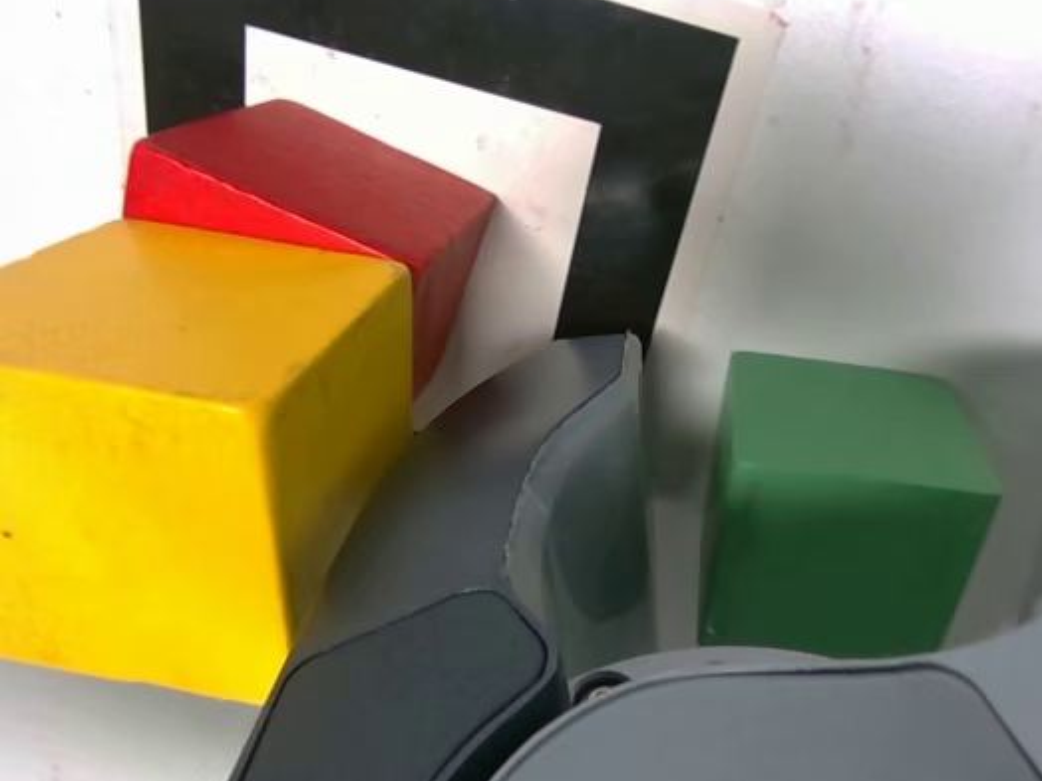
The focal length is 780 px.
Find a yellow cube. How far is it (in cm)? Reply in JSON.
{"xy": [205, 388], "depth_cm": 7.3}
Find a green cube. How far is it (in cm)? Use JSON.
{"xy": [856, 487], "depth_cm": 11.4}
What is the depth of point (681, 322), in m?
0.15
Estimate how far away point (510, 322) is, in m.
0.15
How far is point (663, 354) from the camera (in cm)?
15.1
